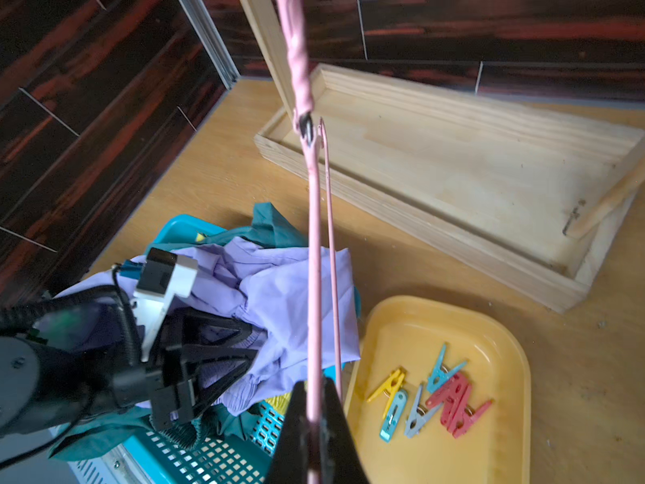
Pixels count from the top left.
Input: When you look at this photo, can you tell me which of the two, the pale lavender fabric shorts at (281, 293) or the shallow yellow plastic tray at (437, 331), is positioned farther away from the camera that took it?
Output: shallow yellow plastic tray
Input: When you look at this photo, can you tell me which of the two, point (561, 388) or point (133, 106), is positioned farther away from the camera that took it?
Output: point (133, 106)
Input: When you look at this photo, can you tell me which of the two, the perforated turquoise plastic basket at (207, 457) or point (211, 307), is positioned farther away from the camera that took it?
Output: perforated turquoise plastic basket at (207, 457)
